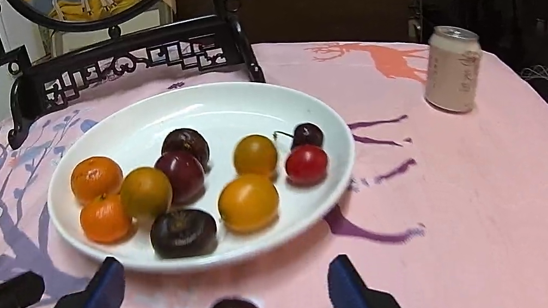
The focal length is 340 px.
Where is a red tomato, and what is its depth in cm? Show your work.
Position in the image: (307, 164)
Endpoints: (285, 165), (328, 165)
Span in pixels = 328 - 285 = 43 px
True span ≈ 3.2 cm
Depth = focal length · true span / span in pixels = 340 · 3.2 / 43 = 25.3 cm
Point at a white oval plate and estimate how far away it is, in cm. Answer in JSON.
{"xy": [225, 112], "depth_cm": 36.0}
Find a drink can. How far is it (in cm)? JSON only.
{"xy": [455, 50], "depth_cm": 27.6}
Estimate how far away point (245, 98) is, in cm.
35.7
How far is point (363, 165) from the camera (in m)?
0.267
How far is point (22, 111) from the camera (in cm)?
44.7
